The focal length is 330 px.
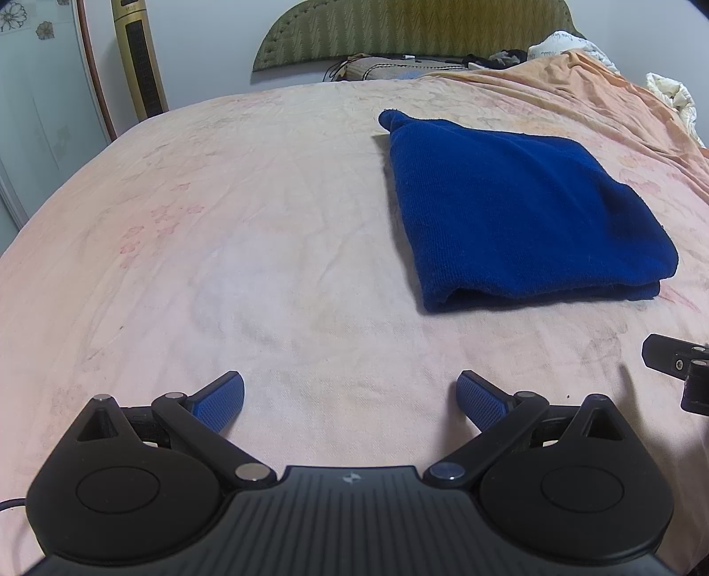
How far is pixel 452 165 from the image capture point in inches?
9.21

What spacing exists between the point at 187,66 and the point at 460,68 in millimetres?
1143

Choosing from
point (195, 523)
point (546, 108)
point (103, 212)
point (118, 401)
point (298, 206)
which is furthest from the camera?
point (546, 108)

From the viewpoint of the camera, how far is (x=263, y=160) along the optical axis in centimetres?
34.6

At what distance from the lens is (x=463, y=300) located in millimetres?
188

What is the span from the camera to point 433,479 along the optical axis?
0.058 m

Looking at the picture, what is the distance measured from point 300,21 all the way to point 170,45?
572 millimetres

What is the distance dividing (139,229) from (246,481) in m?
0.300

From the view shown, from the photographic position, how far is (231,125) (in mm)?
462

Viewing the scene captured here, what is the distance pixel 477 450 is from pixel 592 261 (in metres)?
0.179

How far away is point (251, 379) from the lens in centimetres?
16.0

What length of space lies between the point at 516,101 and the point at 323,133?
0.415 meters

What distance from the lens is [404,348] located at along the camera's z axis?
0.556 ft

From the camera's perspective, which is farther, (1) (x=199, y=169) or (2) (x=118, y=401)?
(1) (x=199, y=169)

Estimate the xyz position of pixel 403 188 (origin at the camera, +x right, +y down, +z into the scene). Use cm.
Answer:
(3.8, -7.9, 23.4)

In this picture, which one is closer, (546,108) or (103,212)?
(103,212)

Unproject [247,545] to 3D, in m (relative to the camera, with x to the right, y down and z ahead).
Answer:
(-0.016, 0.039, 0.039)

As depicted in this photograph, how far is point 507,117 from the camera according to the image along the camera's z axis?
1.446ft

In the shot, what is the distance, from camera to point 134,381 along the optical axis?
6.24 inches

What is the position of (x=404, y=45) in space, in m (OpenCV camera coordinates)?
(0.240, -1.152, 1.197)

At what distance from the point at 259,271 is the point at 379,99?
0.449 m

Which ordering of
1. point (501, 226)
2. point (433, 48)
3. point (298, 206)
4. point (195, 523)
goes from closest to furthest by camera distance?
point (195, 523) → point (501, 226) → point (298, 206) → point (433, 48)

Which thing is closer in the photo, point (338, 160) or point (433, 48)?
point (338, 160)
